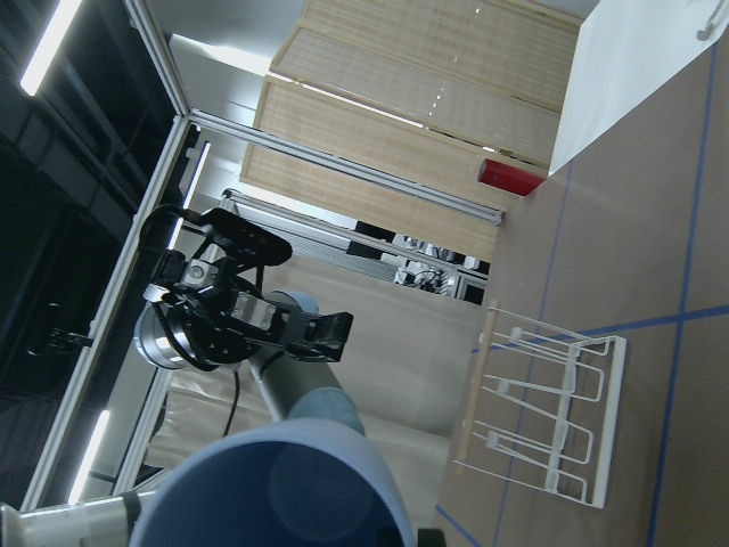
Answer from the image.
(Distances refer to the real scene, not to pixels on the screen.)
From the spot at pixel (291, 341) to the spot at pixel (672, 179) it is 59.0 cm.
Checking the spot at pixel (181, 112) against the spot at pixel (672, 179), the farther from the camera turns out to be the spot at pixel (181, 112).
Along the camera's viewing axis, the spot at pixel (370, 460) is 16.7 cm out.
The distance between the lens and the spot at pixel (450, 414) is 190.9 cm.
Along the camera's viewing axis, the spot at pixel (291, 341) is 45.0 cm out.
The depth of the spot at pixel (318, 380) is 64.5 cm.
